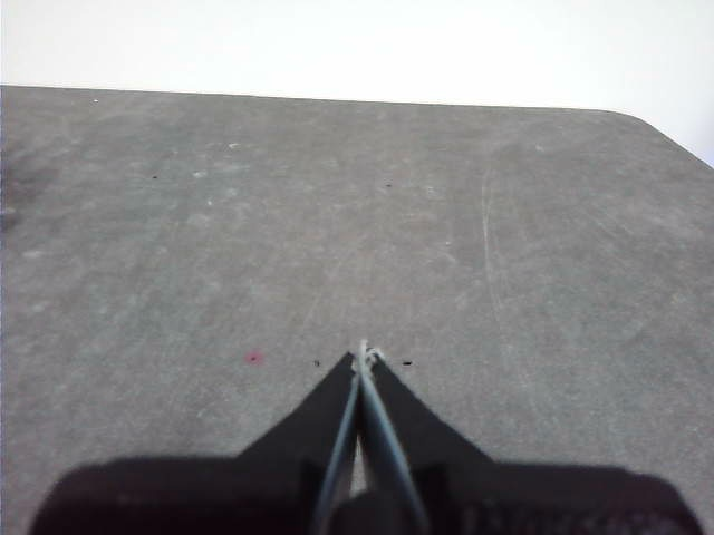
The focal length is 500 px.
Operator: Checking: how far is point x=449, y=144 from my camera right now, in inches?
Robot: 23.9in
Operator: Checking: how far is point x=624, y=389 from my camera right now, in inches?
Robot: 11.5in
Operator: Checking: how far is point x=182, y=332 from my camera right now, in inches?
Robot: 12.2in
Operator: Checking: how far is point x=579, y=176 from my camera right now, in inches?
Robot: 21.4in
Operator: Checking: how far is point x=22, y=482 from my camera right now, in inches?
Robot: 8.8in
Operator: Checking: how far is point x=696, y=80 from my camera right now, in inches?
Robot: 27.6in
